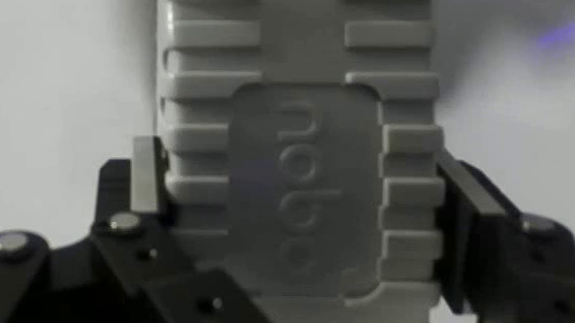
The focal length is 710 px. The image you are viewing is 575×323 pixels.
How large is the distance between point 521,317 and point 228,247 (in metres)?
0.056

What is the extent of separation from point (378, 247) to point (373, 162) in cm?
1.7

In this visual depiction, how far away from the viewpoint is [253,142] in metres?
0.139

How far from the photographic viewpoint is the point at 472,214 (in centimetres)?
14.3

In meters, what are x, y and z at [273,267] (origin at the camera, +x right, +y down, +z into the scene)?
(-0.003, 0.021, 0.143)

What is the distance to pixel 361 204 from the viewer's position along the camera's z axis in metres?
0.146

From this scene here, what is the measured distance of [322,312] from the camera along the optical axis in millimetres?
145

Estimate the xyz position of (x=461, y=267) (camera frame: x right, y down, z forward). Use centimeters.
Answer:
(3.3, 2.0, 15.0)

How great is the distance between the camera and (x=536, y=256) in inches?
5.09

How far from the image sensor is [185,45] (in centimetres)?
13.3

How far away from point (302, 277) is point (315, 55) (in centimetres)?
4.4

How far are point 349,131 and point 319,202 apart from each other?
0.050 ft

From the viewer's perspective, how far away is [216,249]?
5.51 inches

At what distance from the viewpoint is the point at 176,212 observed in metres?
0.139

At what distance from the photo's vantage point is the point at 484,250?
139 mm

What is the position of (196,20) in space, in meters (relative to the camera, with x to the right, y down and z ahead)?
(-0.017, -0.027, 0.134)

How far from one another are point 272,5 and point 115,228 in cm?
5.3
